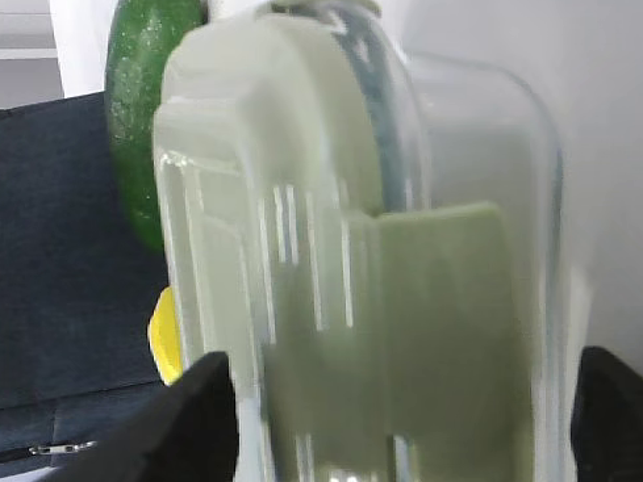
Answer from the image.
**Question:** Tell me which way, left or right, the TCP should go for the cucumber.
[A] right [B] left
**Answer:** B

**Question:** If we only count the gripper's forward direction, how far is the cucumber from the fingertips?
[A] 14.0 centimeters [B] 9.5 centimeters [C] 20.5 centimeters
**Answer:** C

